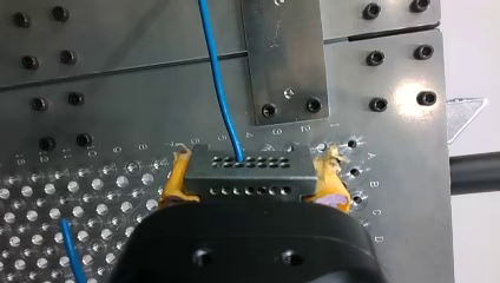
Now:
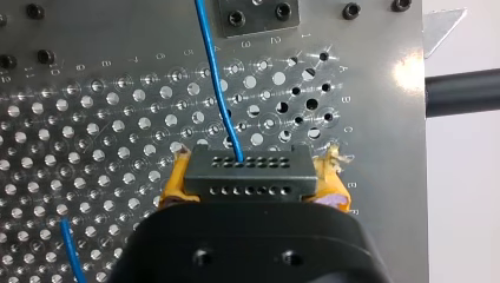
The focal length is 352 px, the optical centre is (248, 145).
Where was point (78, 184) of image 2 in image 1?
[109, 259]
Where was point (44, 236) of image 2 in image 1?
out of view
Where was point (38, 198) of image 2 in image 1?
[69, 273]
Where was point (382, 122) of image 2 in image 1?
[409, 206]
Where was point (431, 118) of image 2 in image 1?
[456, 196]
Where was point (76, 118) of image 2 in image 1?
[110, 197]
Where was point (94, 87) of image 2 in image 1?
[130, 168]
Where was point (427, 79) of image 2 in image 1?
[449, 160]
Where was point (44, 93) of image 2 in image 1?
[80, 173]
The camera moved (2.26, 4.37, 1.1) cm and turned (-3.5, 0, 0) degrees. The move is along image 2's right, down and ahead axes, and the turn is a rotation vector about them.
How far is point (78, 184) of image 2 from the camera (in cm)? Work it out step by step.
In image 1: (109, 259)
Lens distortion: small
Without the rotation = (109, 259) rotated by (3.5, 0, 0) degrees = (111, 236)
Disparity in y = 236 - 184 = 52 px
Pixels from centre = 236 - 145 = 91 px
Depth = (focal length * move down - pixels from centre * move ahead) / disparity = (352 * 4.37 - 91 * 1.1) / 52 = (1538.24 - 100.1) / 52 = 1438.14 / 52 = 27.7 cm
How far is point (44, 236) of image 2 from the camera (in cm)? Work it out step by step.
In image 1: out of view, so can't triangulate
Estimated depth ~ 29.1 cm
